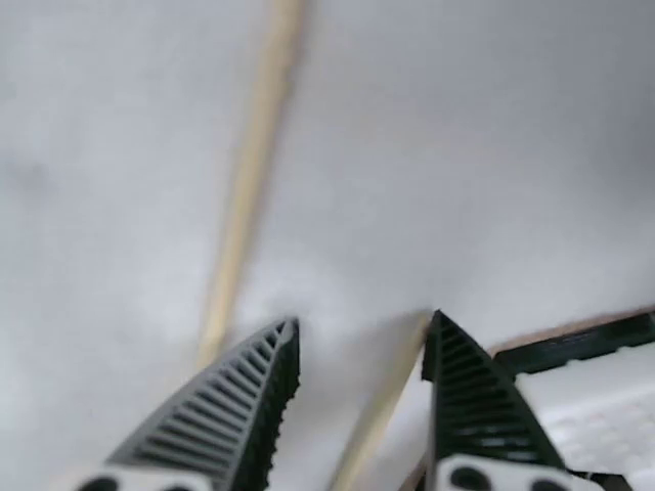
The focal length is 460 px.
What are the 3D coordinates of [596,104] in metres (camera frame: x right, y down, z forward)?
(0.063, -0.033, 0.109)

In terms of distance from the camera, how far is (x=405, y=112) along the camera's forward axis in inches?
4.14

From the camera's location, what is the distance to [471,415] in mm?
90

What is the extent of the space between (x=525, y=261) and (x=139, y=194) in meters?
0.103

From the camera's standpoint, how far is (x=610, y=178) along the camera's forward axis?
0.119 metres

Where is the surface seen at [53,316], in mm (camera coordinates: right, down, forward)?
(-73, 18, 122)

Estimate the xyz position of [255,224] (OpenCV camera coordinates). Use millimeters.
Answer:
(-18, -6, 115)

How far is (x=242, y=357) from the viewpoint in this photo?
0.107 meters

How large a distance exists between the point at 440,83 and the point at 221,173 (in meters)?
0.054

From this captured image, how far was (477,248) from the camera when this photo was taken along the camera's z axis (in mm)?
125

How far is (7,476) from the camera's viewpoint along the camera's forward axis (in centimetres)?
15.0

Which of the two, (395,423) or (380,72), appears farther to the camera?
(395,423)

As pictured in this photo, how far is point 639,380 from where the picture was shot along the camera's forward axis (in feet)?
0.436

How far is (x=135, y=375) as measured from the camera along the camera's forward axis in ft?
0.443

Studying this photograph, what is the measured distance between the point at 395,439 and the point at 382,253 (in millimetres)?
76

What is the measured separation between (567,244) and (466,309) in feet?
0.107

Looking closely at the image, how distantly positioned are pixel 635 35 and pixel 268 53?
0.080 metres

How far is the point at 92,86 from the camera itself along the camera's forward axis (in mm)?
96

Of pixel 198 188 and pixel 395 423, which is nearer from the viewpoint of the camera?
pixel 198 188

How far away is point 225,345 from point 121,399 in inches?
1.47

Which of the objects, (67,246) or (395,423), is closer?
(67,246)
